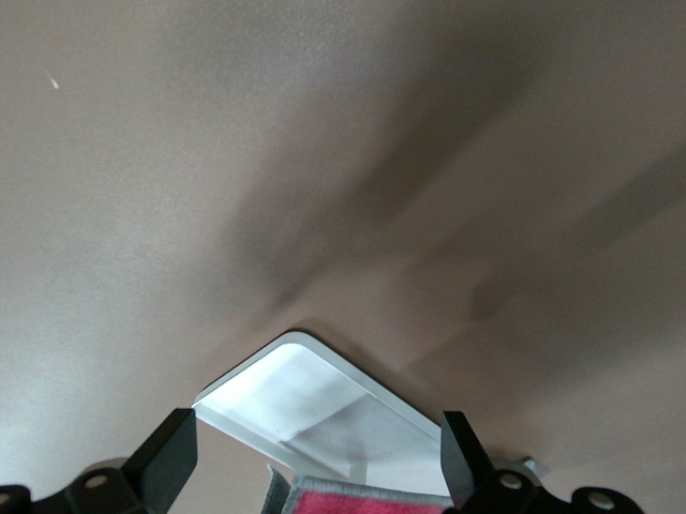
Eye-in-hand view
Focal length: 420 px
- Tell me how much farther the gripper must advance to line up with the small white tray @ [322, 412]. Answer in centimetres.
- 8.5 centimetres
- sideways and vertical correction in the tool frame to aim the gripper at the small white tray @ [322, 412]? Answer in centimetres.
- left by 0.5 centimetres, down by 3.8 centimetres
